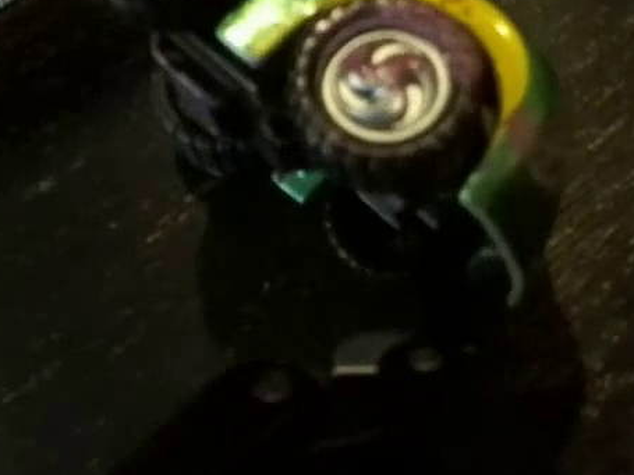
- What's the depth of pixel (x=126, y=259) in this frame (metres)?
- Somewhere near 0.187 metres.
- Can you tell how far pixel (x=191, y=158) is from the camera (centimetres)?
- Looks like 18.8 centimetres.
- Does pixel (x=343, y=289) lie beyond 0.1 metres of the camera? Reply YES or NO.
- YES
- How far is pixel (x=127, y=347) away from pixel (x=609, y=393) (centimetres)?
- I'd say 8.3 centimetres.
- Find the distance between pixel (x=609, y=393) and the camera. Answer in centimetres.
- Its depth is about 16.7 centimetres.
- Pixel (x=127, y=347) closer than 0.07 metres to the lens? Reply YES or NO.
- NO
